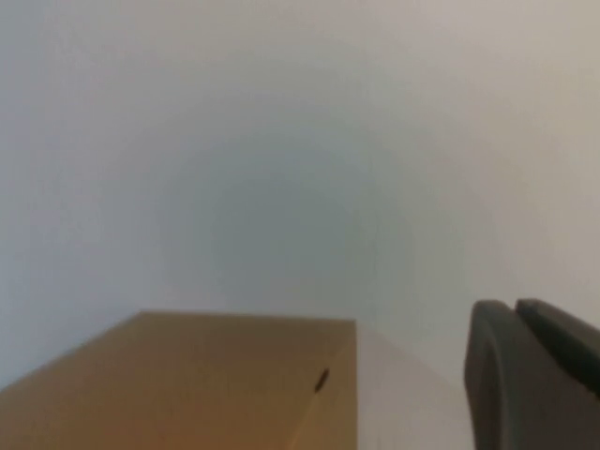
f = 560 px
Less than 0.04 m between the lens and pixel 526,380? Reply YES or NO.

NO

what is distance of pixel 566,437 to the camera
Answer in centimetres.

about 6.7 cm

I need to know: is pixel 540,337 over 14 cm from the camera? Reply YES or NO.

NO

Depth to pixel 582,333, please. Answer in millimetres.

about 98 mm

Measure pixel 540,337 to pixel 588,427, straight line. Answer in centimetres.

about 2.9 cm

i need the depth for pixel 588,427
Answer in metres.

about 0.070 m

